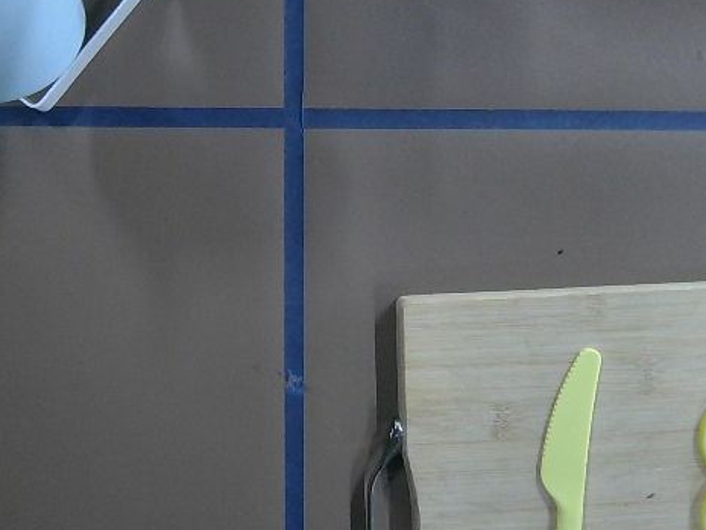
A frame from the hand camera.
Q1. What is the distance between the camera and the point at 100,72?
[A] 345 mm [B] 575 mm [C] 207 mm [D] 958 mm
A1. [A] 345 mm

Q2. Say how far the point at 140,87 is from the point at 603,214.
[A] 118 mm [B] 501 mm [C] 243 mm
A2. [C] 243 mm

Q3. What's the 3D distance the point at 169,26 to the point at 649,278?
[A] 275 mm [B] 458 mm [C] 165 mm [D] 763 mm
A3. [A] 275 mm

Q4. The point at 204,480 is how far from the point at 503,386?
[A] 83 mm [B] 310 mm [C] 599 mm [D] 160 mm
A4. [D] 160 mm

